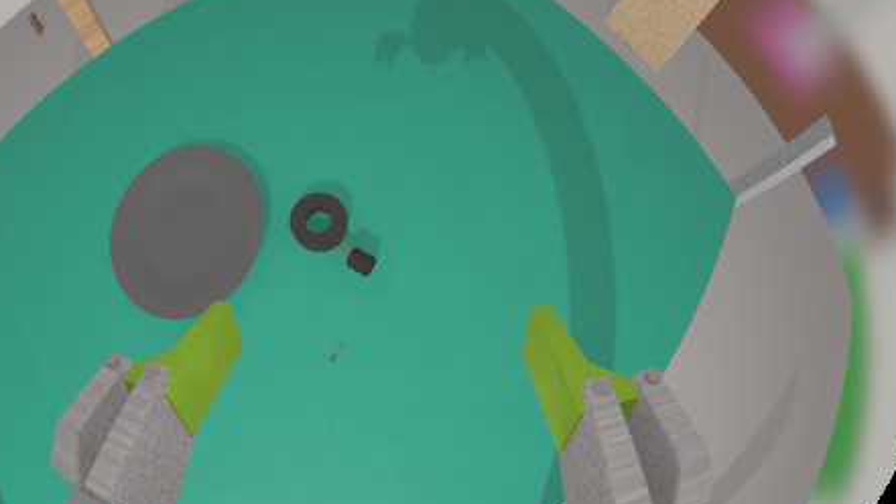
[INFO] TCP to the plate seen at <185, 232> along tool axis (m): 0.252
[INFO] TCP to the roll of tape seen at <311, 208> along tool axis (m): 0.283
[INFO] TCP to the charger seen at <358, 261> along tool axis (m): 0.242
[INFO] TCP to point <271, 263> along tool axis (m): 0.249
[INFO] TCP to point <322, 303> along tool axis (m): 0.228
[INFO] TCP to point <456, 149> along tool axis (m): 0.385
